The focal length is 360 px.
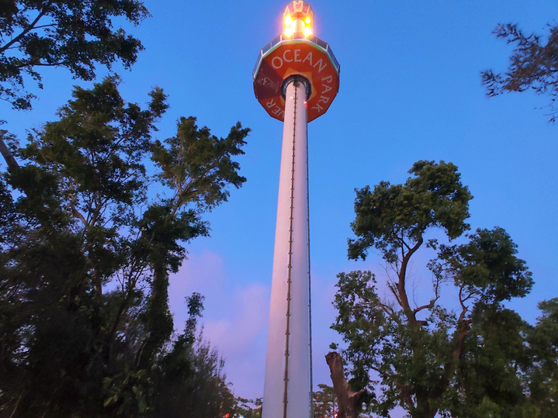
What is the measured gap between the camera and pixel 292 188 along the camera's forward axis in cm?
1638

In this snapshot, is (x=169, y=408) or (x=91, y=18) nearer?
(x=91, y=18)

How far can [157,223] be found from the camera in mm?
9607

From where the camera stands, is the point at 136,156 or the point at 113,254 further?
the point at 136,156

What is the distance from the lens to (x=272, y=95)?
23223 mm

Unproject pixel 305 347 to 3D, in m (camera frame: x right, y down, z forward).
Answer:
(0.95, 4.92, 12.84)

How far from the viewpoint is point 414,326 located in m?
8.98

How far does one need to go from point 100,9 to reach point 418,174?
9409 millimetres

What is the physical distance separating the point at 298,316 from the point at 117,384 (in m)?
6.95

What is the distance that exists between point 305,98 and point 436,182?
12.1 m

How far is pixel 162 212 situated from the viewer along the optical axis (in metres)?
9.82

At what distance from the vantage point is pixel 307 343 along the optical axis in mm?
12992

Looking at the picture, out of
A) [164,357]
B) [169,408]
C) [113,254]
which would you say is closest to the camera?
[113,254]

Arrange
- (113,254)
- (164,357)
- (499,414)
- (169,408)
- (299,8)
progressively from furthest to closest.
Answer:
(299,8) → (169,408) → (164,357) → (113,254) → (499,414)

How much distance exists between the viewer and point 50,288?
25.4ft

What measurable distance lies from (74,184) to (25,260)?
2836mm

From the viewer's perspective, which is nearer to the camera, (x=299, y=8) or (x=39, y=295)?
(x=39, y=295)

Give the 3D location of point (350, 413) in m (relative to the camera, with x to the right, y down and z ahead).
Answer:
(1.63, 4.65, 8.15)

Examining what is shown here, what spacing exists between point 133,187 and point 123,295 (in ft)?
9.60

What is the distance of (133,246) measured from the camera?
362 inches

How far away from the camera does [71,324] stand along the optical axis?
7823 millimetres

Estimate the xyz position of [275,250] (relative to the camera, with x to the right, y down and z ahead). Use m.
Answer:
(-0.11, 1.74, 15.03)

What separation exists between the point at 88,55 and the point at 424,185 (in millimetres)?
9330
